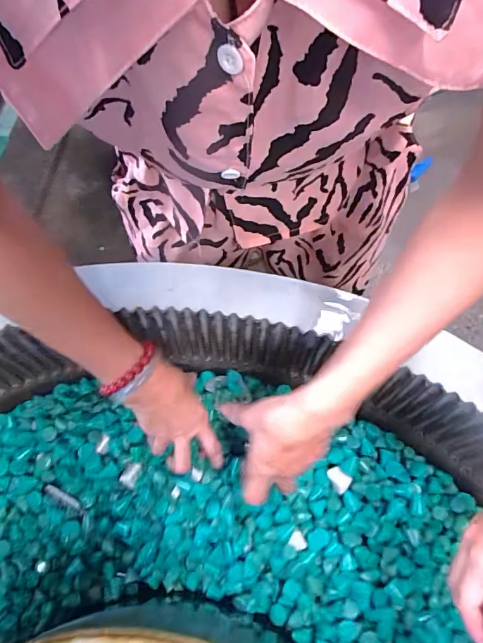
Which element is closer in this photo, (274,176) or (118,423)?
(274,176)

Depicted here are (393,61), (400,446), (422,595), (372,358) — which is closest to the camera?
(393,61)

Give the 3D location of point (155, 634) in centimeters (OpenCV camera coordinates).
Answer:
(-5.9, 21.6, 28.8)

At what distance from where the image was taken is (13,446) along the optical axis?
492 mm

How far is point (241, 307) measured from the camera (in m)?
0.421

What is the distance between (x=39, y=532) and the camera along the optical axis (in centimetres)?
46.8

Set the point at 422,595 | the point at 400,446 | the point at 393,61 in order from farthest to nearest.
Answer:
1. the point at 400,446
2. the point at 422,595
3. the point at 393,61

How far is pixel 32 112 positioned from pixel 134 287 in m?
0.258

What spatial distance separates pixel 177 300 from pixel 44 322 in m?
0.130

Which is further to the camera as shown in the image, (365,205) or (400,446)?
(400,446)

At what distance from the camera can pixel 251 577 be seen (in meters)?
0.477

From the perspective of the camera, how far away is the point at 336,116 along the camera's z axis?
0.725 feet

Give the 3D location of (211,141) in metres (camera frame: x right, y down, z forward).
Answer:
(-0.017, -0.102, 0.236)

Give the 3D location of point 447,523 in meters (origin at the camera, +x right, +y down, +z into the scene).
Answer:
(0.230, 0.225, 0.465)

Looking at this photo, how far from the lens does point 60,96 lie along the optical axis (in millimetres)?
183

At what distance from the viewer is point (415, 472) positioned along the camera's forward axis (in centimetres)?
49.0

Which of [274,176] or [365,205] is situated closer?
[274,176]

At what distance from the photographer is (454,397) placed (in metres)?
0.396

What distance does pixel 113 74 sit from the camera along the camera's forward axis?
0.177 metres

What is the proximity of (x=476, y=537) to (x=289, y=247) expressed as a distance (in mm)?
339

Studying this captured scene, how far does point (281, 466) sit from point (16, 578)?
337 millimetres

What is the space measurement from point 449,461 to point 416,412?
0.082 metres

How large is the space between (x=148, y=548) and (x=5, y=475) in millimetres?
184
